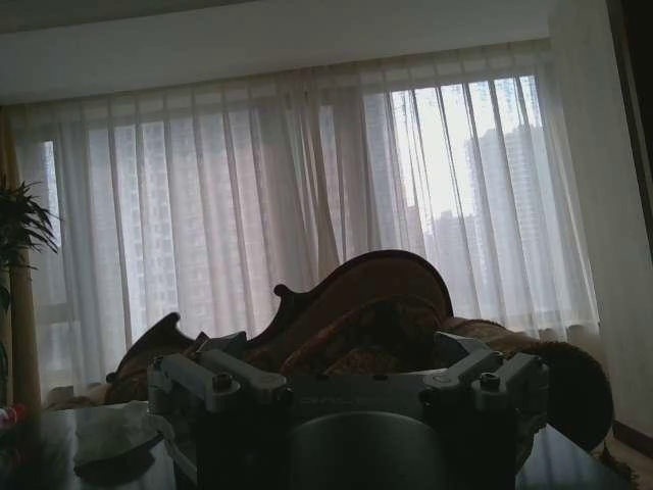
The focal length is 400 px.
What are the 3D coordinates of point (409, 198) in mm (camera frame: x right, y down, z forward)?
(559, -313, 2542)

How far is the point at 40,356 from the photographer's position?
2.501m

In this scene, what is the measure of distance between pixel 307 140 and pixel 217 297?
115.8 cm

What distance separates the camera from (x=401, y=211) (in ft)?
8.330

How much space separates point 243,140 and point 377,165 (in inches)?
34.71

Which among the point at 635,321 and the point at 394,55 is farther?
the point at 394,55

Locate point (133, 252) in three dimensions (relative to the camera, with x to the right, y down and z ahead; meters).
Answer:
(-1.211, 0.033, 2.533)

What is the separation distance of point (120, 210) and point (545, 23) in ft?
9.061

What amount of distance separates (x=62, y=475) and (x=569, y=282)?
2.743 metres

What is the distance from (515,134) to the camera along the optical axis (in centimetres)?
254.1

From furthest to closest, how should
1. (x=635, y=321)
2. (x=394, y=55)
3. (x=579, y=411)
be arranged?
(x=394, y=55) → (x=635, y=321) → (x=579, y=411)

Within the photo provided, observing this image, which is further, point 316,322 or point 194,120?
point 194,120

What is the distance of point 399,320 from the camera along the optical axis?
5.278 ft

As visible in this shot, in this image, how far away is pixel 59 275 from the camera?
2538 mm

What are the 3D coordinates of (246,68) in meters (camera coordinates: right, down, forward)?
(-0.453, -1.067, 2.361)

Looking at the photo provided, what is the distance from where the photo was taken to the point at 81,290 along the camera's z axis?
2525 millimetres

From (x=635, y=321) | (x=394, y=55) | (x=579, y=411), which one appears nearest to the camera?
(x=579, y=411)

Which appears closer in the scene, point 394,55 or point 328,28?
point 328,28

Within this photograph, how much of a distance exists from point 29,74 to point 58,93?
0.903 feet

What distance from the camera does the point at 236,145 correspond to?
8.448 ft

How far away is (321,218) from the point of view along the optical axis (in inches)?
99.14

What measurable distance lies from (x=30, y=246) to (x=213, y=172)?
1.095m

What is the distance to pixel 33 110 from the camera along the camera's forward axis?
8.554ft
